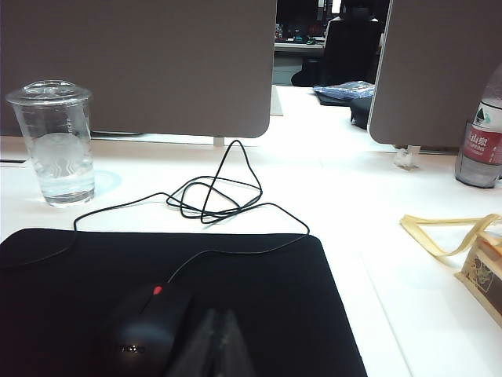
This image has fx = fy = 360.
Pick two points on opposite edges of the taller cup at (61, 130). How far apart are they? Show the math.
True span ≈ 16.6 cm
Edge pixels: (43, 81), (88, 200)
Apparent span = √((88 - 43)² + (200 - 81)²) = 127 px
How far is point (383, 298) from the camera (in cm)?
34.9
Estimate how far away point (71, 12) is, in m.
0.615
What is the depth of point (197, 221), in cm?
46.1
